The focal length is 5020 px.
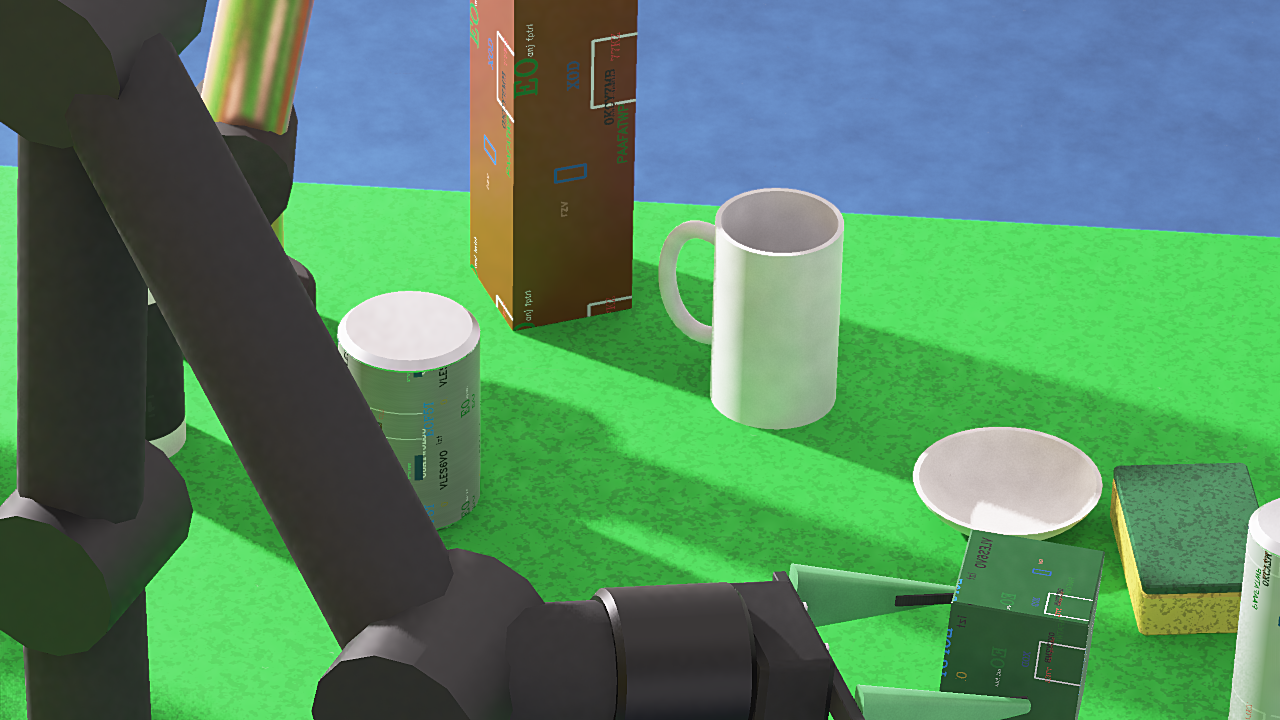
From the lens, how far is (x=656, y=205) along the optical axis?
2.92m

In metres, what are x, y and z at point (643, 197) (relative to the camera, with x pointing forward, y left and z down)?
(4.741, -0.003, -0.153)

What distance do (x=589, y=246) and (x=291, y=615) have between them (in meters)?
0.33

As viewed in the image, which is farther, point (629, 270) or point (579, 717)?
point (629, 270)

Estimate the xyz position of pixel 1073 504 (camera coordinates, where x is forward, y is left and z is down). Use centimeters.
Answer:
(266.1, -23.0, 7.7)

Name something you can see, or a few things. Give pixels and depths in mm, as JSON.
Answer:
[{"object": "can", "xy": [422, 392], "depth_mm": 2588}, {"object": "box", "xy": [1023, 623], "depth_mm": 2114}]

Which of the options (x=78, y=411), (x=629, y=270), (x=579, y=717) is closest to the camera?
(x=579, y=717)

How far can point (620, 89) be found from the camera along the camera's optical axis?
9.005 feet

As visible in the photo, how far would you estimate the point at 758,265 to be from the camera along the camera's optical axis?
2.67 m

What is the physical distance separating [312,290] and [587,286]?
155 millimetres

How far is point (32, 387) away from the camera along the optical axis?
225.7cm

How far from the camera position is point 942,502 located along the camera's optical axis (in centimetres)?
266.2

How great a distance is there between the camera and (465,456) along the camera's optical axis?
8.618 ft

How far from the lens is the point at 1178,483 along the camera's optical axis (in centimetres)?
263.6

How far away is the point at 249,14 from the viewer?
265.9 centimetres

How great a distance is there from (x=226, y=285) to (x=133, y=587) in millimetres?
248

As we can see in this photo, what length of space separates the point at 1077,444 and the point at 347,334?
412 mm

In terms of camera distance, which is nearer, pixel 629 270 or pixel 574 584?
pixel 574 584
